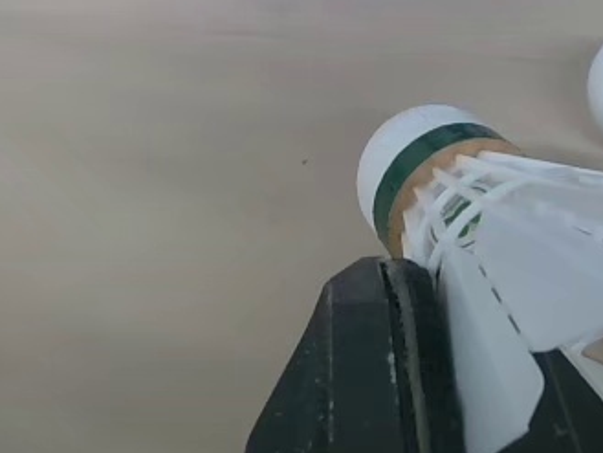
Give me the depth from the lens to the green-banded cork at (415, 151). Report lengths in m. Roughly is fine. ~0.12 m
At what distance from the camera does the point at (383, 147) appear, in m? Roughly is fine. ~0.12 m
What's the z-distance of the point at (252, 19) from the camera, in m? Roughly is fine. ~0.19 m
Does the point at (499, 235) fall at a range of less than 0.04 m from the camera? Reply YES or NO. NO
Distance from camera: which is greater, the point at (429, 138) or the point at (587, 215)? the point at (429, 138)
